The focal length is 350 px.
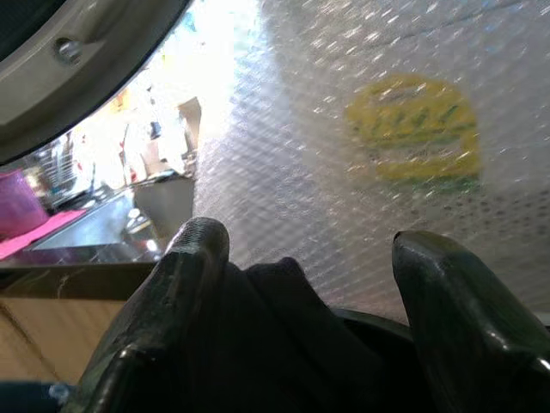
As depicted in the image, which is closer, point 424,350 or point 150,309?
point 150,309

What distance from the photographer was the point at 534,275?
8.41 inches

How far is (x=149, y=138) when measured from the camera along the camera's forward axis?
2.991 feet

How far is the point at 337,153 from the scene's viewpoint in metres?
0.225

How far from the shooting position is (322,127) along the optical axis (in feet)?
0.729

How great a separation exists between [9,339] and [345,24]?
1.144 m

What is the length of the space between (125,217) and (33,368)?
492 mm

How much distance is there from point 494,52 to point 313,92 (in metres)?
0.096

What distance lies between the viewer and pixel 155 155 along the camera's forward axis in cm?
92.2

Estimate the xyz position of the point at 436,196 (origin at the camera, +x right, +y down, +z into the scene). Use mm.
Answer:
(98, -6, 217)

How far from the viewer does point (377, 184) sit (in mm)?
224

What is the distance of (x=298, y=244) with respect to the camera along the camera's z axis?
257 millimetres

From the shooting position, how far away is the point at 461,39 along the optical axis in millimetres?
174

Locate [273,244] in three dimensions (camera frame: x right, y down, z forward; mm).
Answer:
(-4, 29, 266)

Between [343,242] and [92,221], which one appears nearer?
[343,242]

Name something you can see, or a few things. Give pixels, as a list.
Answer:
- dark garment (284, 319)

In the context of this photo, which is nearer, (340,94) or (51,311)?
(340,94)

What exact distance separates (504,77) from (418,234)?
0.135m
